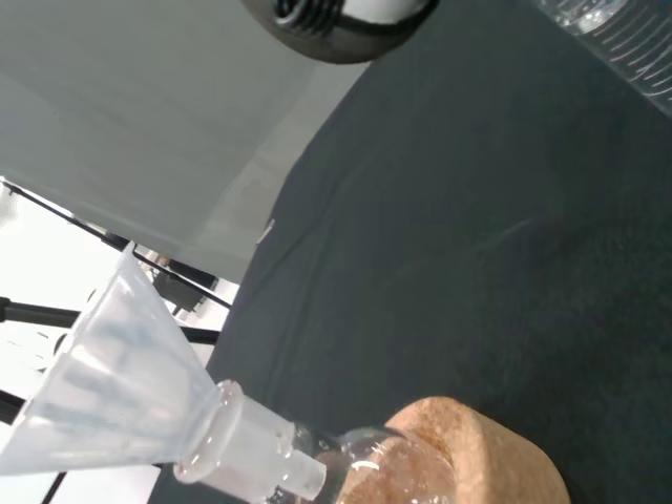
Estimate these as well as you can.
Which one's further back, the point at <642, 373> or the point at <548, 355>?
point at <548, 355>

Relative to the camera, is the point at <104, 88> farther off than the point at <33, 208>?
No

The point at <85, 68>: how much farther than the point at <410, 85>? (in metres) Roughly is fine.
1.2

